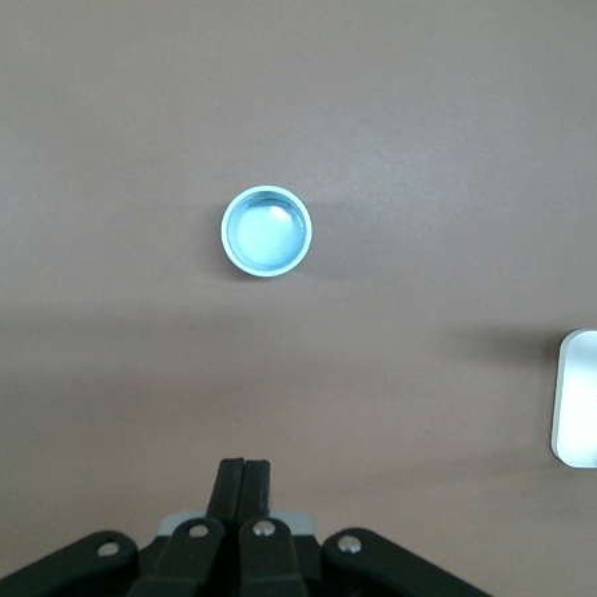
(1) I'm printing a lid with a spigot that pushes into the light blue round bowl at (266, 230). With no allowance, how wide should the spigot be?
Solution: 3.1 inches
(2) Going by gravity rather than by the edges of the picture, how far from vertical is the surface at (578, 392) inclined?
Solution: 89°
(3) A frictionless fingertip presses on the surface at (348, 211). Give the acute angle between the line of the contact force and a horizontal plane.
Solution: 90°
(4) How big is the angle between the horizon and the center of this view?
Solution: 83°
